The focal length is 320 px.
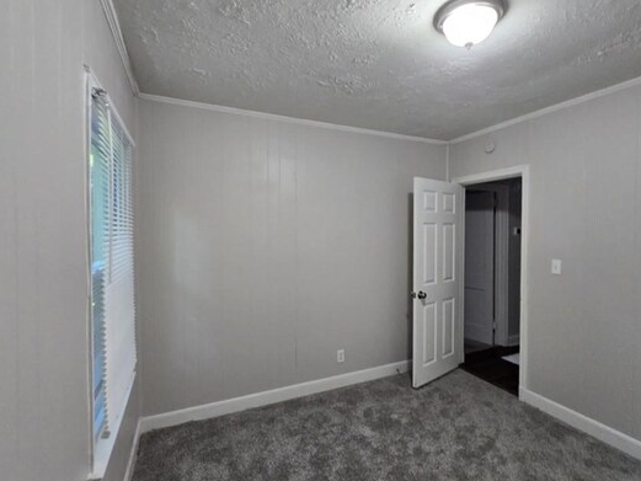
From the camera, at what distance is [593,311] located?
2.25 metres

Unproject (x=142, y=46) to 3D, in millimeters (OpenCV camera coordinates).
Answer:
(-947, -1042, 1757)

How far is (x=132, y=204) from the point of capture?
2.20m

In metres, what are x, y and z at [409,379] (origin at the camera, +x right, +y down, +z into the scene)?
(0.88, 1.36, 3.15)

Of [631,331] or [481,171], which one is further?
[481,171]

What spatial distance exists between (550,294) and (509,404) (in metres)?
0.98

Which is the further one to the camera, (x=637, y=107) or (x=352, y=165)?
(x=352, y=165)

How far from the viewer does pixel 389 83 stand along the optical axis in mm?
2115

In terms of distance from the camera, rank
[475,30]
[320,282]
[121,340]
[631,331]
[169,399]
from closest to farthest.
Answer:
[475,30], [121,340], [631,331], [169,399], [320,282]

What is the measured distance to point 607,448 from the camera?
2.10 meters

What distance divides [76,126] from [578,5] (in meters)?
2.04

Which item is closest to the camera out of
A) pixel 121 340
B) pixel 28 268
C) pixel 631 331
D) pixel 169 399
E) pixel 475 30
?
pixel 28 268

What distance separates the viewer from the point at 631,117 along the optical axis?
2.01m

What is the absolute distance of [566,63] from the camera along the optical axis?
1807 mm

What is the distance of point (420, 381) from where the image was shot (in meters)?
2.95

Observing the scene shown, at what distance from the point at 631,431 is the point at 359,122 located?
3009 mm

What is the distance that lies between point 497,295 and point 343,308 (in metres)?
2.42

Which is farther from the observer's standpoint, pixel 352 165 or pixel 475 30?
pixel 352 165

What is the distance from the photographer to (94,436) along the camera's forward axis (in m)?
1.23

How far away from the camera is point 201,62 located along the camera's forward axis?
1.90 metres

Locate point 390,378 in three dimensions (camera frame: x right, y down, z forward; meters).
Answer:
(0.71, 1.36, 3.19)

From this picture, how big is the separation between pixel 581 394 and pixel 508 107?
7.39ft

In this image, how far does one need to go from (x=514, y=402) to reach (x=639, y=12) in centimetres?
274
